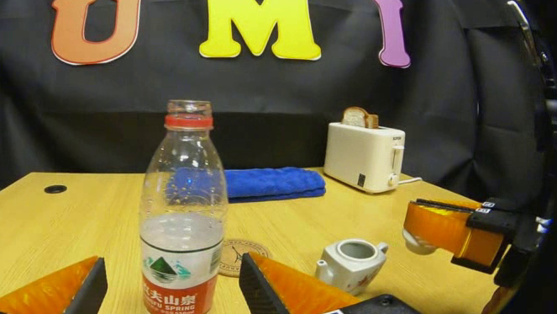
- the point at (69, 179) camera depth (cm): 48
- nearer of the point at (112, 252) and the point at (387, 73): point at (112, 252)
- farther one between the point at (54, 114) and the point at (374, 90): point at (374, 90)
